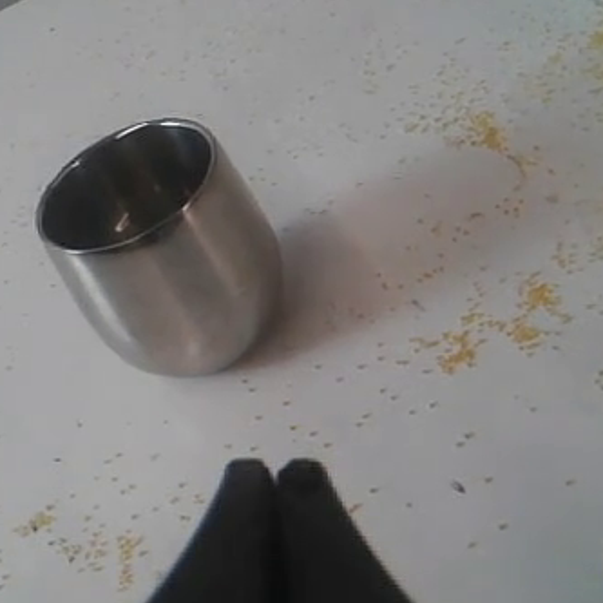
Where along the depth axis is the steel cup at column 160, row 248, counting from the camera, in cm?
27.9 cm
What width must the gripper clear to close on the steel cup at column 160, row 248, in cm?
7.0 cm
